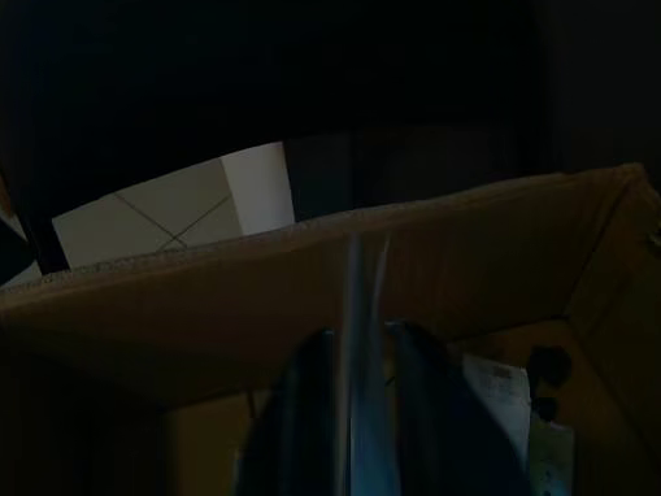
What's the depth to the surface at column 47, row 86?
Roughly 12.7 in.
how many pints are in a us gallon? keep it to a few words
eight pints
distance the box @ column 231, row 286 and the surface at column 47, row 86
Roughly 6.9 in.
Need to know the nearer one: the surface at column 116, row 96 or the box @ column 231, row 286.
The box @ column 231, row 286.
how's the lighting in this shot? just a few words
very dark and dim
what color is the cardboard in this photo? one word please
brown
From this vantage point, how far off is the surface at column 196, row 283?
Roughly 10.9 in.
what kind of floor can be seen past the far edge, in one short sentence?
it's a light tiled floor with dark grout lines.
